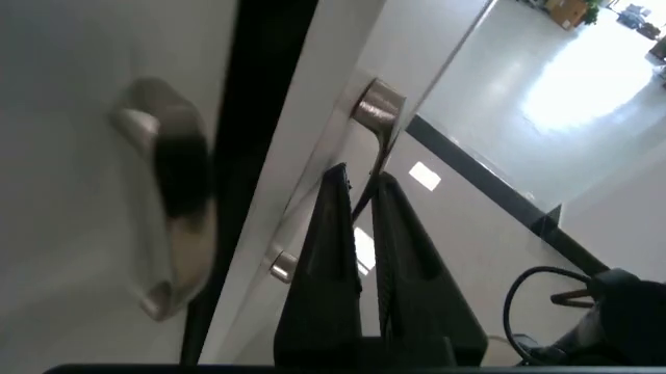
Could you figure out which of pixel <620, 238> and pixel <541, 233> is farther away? Pixel <541, 233> is more distant.
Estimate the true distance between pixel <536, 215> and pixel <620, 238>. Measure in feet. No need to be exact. Approximately 1ft.
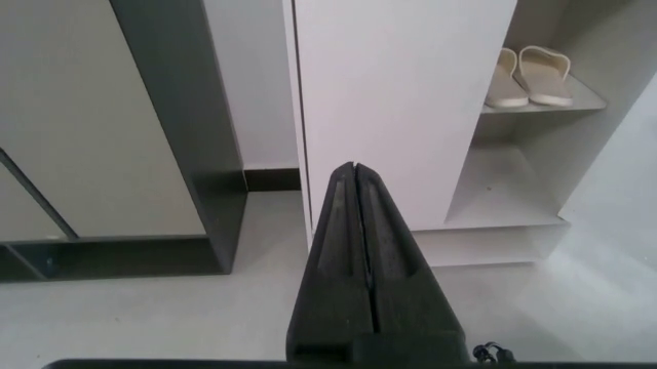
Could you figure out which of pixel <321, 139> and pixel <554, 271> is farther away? Pixel <554, 271> is more distant.
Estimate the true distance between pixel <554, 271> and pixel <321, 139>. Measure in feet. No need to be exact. Approximately 2ft.
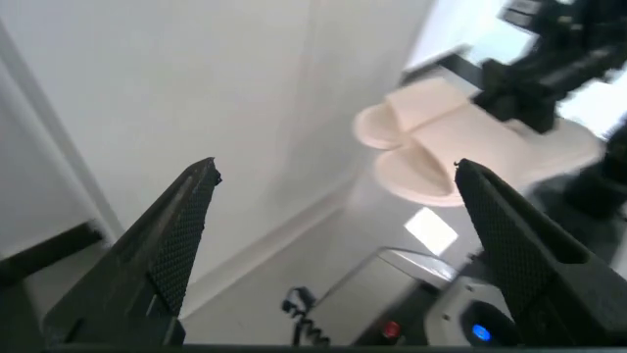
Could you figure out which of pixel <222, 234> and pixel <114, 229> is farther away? Pixel <222, 234> is more distant.
